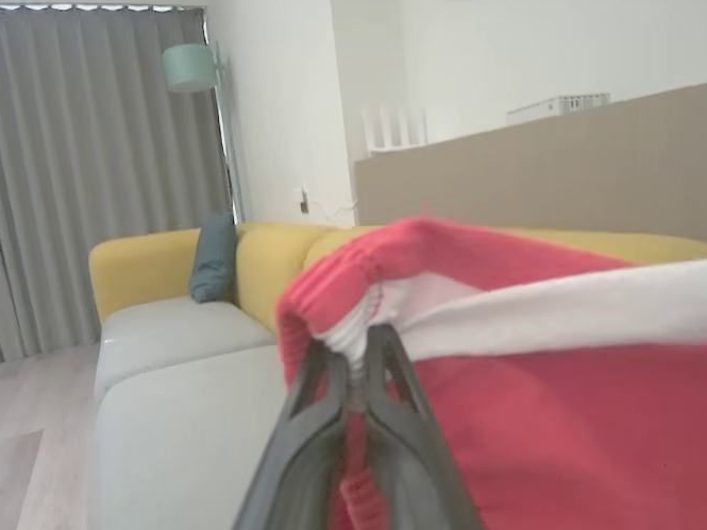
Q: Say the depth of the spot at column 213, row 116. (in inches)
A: 147.3
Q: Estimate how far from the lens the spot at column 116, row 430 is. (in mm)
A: 1102
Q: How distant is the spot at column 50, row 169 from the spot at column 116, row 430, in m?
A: 2.823
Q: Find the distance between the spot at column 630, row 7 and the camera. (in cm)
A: 115.1
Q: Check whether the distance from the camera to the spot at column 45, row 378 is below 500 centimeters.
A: yep
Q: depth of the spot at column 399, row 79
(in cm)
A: 197.9
